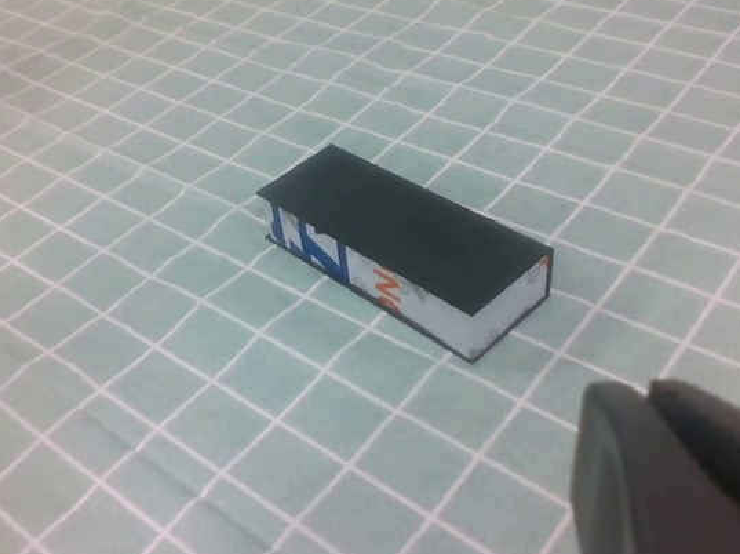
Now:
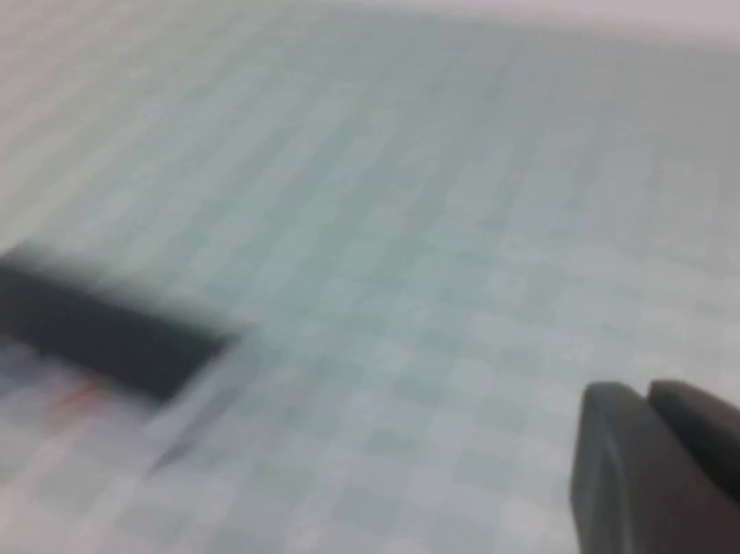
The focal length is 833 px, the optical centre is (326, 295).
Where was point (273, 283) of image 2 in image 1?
[553, 219]
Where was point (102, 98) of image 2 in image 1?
[401, 26]
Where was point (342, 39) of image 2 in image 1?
out of view
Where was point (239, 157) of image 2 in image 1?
[530, 91]
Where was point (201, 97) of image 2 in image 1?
[498, 28]
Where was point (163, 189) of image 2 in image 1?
[451, 118]
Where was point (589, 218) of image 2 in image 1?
out of view
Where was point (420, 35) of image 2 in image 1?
out of view
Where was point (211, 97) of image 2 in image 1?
[508, 29]
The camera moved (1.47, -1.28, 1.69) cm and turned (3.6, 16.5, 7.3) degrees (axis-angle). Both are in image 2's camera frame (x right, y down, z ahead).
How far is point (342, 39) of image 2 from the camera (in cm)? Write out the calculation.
Match in image 1: out of view, so can't triangulate
Depth: about 72.9 cm
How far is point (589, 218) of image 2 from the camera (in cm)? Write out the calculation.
Match in image 1: out of view, so can't triangulate
Depth: about 53.4 cm
